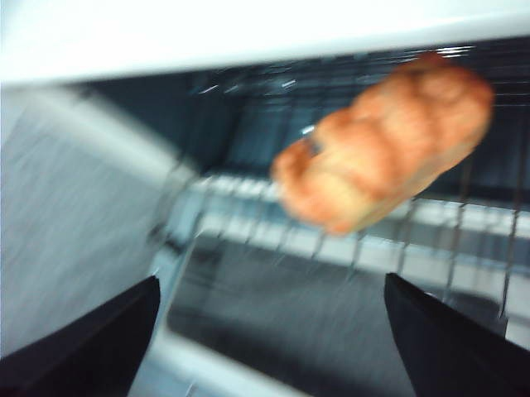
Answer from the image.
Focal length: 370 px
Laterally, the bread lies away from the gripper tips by 51 mm right.
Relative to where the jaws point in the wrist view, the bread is 36 mm up.
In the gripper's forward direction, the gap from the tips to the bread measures 58 mm.
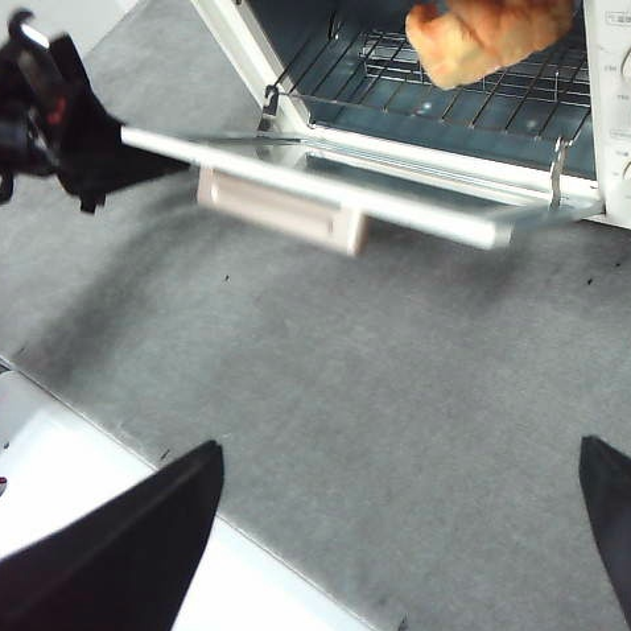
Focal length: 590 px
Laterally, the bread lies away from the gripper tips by 46 mm right.
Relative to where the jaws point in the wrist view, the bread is 97 mm up.
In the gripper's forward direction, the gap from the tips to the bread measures 241 mm.
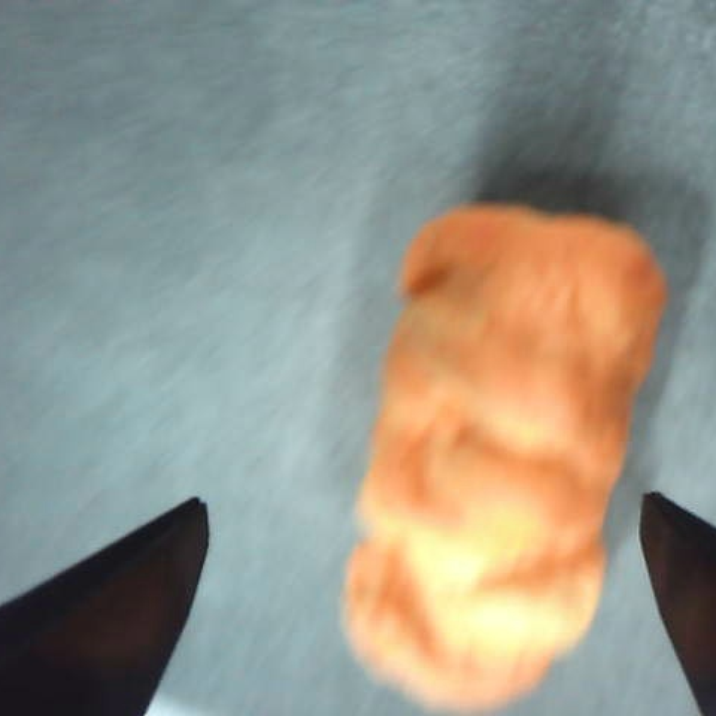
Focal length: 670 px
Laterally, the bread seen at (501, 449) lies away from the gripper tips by 14 mm right.
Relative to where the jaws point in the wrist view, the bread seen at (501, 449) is 9 mm up.
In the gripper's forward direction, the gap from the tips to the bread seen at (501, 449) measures 9 mm.
